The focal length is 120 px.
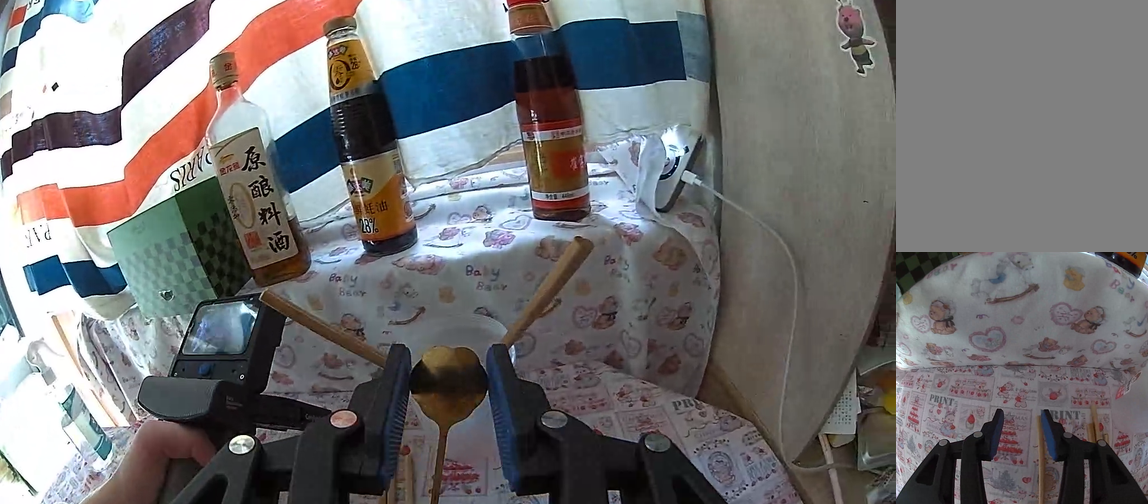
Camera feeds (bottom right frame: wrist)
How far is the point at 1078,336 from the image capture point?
0.11 meters

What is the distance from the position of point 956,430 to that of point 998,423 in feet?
0.29

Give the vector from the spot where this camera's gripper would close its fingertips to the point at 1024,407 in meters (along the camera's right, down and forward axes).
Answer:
(0.005, -0.002, 0.017)

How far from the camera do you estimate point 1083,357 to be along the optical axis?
14.1 centimetres

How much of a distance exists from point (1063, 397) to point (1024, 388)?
2.13 inches

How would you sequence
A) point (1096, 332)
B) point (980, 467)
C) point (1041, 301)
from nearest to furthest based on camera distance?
point (980, 467) < point (1041, 301) < point (1096, 332)

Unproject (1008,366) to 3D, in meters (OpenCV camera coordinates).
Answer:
(-0.020, -0.017, 0.169)

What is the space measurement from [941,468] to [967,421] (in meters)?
0.10

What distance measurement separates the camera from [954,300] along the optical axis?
0.07 m

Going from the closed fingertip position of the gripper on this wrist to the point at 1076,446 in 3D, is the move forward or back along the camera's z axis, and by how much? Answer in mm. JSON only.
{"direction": "back", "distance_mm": 69}

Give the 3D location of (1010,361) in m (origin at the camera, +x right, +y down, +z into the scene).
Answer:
(-0.014, -0.022, 0.149)

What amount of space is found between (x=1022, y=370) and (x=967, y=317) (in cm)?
10.4

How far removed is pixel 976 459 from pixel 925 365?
17.9 centimetres

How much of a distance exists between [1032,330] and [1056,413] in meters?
0.10

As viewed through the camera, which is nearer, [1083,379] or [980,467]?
[980,467]

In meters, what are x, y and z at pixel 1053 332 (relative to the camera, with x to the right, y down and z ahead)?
(0.029, -0.043, 0.104)

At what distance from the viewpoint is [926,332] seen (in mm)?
87

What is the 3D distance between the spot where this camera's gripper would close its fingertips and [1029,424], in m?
0.02

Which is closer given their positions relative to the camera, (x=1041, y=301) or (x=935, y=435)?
(x=1041, y=301)

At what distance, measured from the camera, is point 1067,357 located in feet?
0.47

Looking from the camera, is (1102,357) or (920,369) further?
(920,369)

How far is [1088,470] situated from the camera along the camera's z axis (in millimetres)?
104

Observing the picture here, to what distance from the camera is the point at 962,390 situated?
6.20 inches

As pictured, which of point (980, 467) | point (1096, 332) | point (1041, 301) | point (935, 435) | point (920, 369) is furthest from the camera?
point (920, 369)

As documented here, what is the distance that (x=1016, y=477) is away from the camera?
4.27 inches

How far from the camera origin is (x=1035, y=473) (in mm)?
110

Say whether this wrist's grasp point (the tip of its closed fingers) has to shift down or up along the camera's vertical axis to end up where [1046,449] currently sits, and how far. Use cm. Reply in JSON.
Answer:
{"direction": "down", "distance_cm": 4.8}
